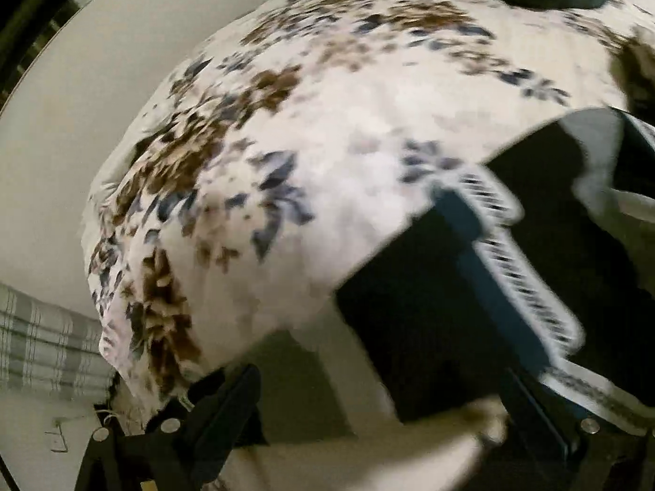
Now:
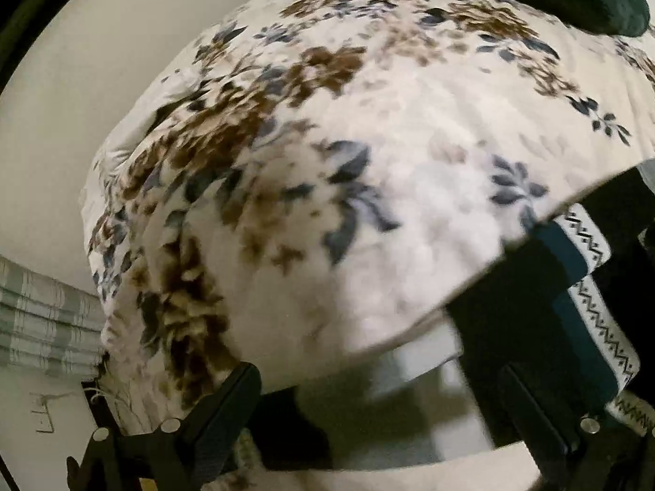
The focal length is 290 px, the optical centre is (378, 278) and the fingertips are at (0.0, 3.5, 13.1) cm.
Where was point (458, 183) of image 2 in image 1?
[369, 171]
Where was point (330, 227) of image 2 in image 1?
[259, 227]
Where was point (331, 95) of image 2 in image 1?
[268, 113]
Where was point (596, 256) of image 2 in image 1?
[498, 212]
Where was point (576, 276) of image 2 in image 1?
[471, 235]
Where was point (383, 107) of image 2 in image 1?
[310, 116]
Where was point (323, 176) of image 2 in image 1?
[256, 185]
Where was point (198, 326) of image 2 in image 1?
[169, 324]
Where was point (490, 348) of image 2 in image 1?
[389, 314]
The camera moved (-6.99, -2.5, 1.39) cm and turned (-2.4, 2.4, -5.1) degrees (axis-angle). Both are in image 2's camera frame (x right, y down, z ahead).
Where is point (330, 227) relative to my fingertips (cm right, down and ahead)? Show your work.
Same point in image 1: (259, 227)
Lens distortion: too large to triangulate
Depth by eye ≈ 20.6 cm
Right of the camera = (x − centre x) × depth / focal length = (330 − 378) × 20.6 / 290 = -3.4 cm
Down from the camera = (y − centre y) × depth / focal length = (227 − 278) × 20.6 / 290 = -3.6 cm
From the fingertips = (right, down, depth) − fingertips = (-3.4, -3.6, 20.6) − (0.0, 3.5, 13.1) = (-3.4, -7.1, 7.5) cm
Between the fingers? no
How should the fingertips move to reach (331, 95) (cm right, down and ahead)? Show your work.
Same point in image 1: (268, 113)
Lens distortion: too large to triangulate
Depth by eye ≈ 24.6 cm
Right of the camera ≈ -4.7 cm
Down from the camera ≈ -18.3 cm
From the fingertips = (right, down, depth) − fingertips = (-4.7, -18.3, 24.6) − (0.0, 3.5, 13.1) = (-4.7, -21.8, 11.5) cm
Between the fingers? no
